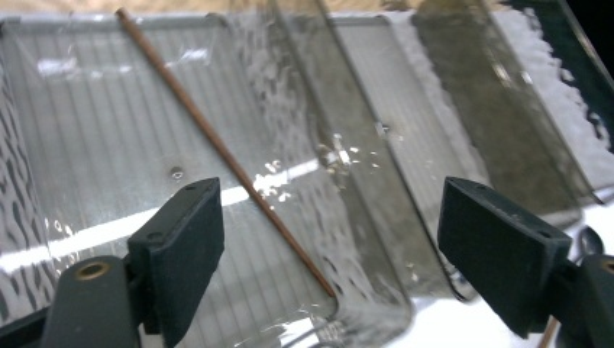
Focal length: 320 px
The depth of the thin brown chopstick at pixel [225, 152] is 22.3 cm.
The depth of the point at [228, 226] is 20.9 cm.
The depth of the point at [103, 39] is 22.0 cm.
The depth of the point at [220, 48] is 25.4 cm.
